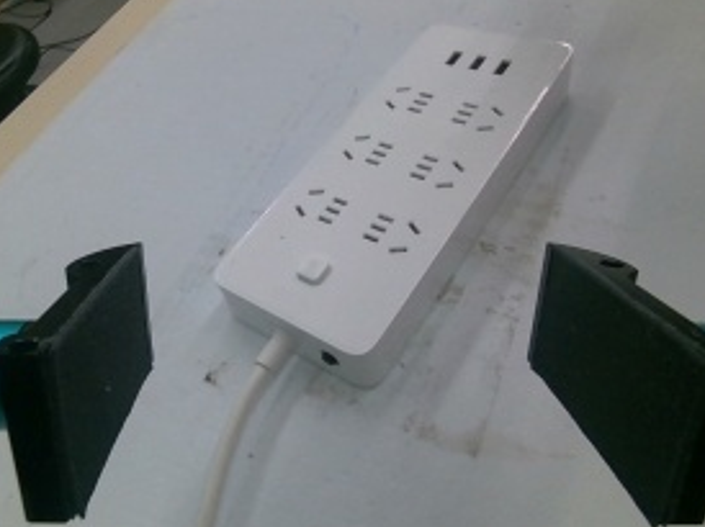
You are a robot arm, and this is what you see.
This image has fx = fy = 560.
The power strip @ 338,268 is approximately 88 millimetres in width.
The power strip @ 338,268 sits 244 millimetres from the camera.
